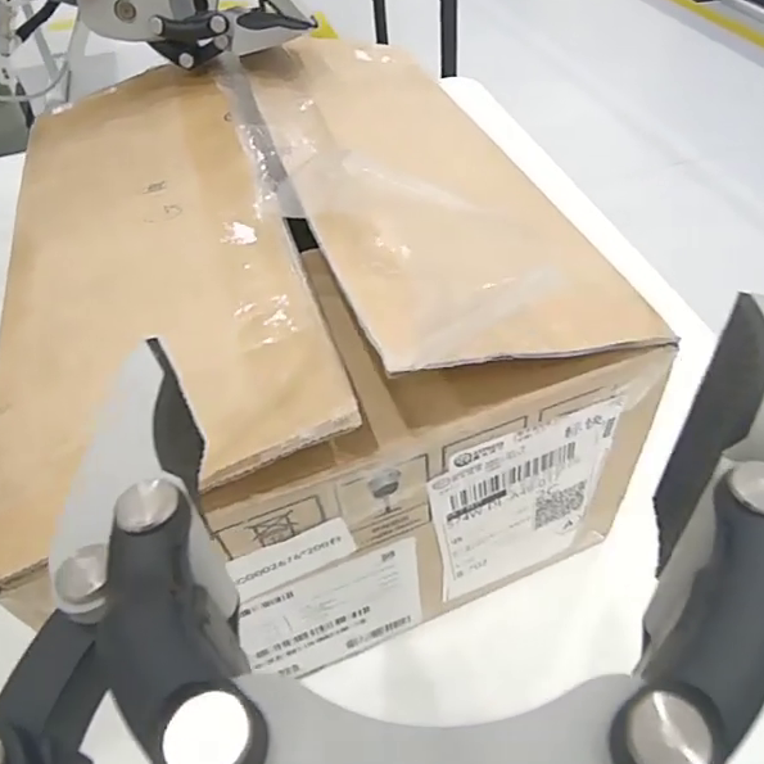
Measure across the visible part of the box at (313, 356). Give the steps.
Actual span ≈ 26.9 cm
Edges: (4, 308), (654, 409)
Span in pixels = sqrt((654 - 4)^2 + (409 - 308)^2) = 658 px
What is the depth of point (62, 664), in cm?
7.8
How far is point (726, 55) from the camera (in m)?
2.238
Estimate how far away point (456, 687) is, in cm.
30.9
